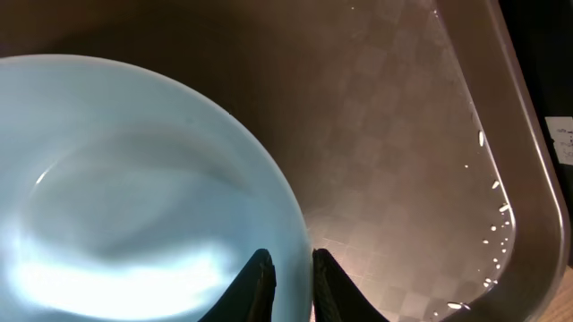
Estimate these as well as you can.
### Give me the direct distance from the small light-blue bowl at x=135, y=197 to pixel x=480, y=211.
Just about 156mm.

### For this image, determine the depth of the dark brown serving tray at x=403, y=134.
131mm, roughly.

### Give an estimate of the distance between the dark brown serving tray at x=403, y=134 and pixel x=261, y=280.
That's roughly 92mm.

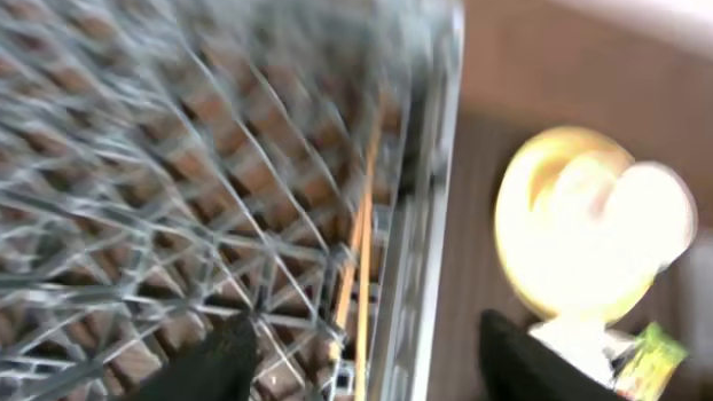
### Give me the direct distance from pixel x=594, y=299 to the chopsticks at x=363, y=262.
Just about 238mm.

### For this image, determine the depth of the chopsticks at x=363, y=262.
316mm, roughly.

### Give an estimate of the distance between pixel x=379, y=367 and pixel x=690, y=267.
That's roughly 380mm.

